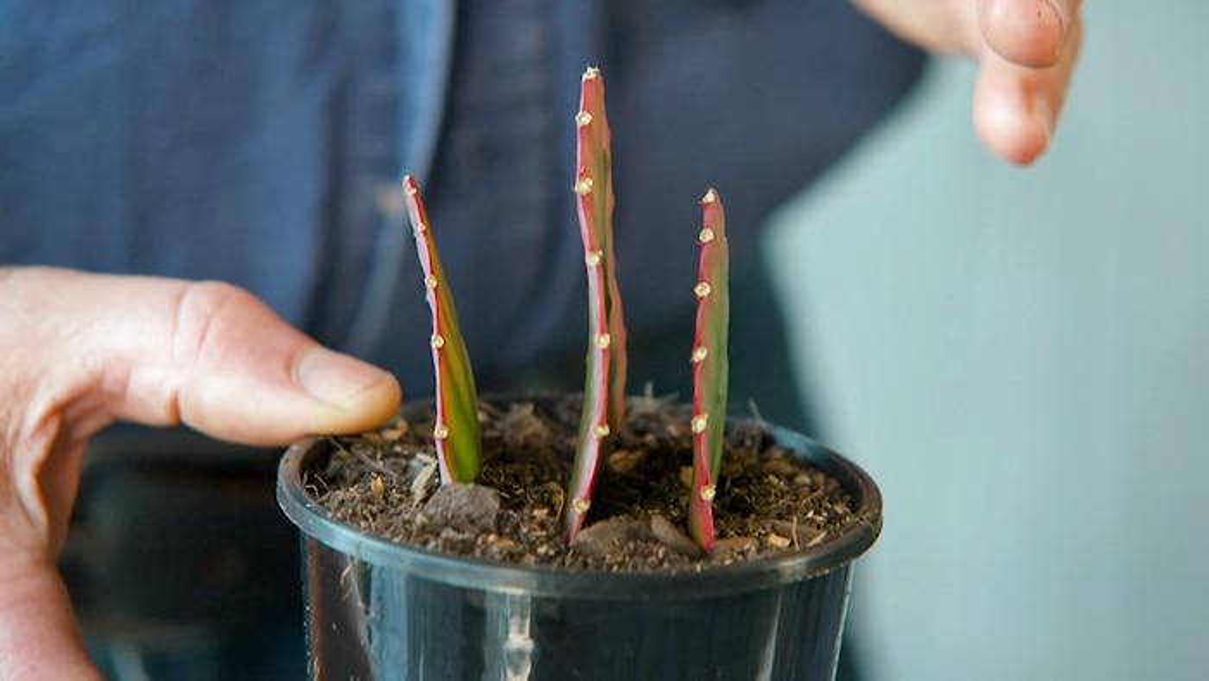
Query: Along its longest axis, how long is the plastic pot rim?
Result: 11.9cm
Query: Distance of the plastic pot rim from the lens?
Result: 37.5cm
Query: Report the longest visible dimension of the tall cactus cutting @ (598,298).
Result: 10.3cm
